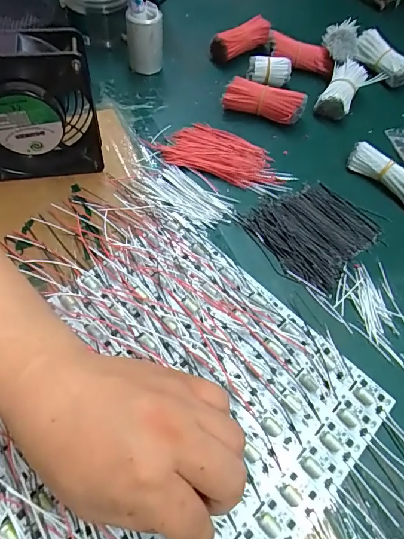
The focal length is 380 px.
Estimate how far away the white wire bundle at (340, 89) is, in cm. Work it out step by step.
Edge pixels: (356, 61), (326, 118)
Actual size ≈ 7.9 cm
Size in pixels = √((356 - 326)² + (118 - 61)²) = 64 px
Distance from the camera = focal length · actual size / size in pixels = 380 · 7.9 / 64 = 46.9 cm
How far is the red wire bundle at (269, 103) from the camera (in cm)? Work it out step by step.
Edge pixels: (224, 90), (303, 111)
Actual size ≈ 9.7 cm
Size in pixels = √((303 - 224)² + (111 - 90)²) = 82 px
Distance from the camera = focal length · actual size / size in pixels = 380 · 9.7 / 82 = 45.0 cm
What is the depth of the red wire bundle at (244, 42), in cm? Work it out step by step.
Edge pixels: (210, 53), (270, 25)
Actual size ≈ 8.9 cm
Size in pixels = √((270 - 210)² + (53 - 25)²) = 66 px
Distance from the camera = focal length · actual size / size in pixels = 380 · 8.9 / 66 = 51.2 cm
